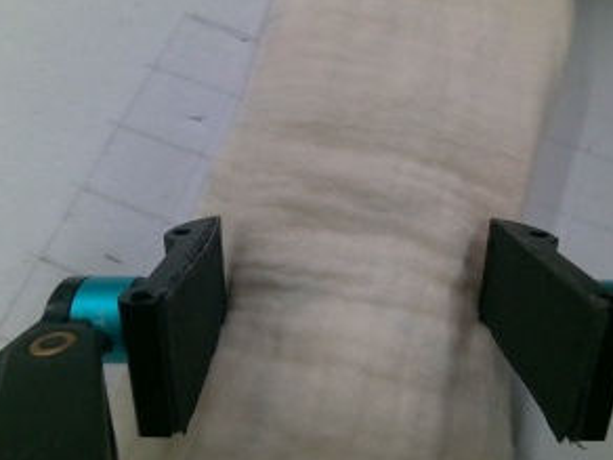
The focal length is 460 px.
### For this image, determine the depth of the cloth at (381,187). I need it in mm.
96 millimeters

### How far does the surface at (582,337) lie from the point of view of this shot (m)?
0.06 meters

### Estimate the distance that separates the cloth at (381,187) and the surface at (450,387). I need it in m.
0.04 meters

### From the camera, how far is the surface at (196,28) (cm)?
13 centimeters

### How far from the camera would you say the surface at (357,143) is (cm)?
10 centimeters

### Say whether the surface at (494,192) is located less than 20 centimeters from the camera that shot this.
yes

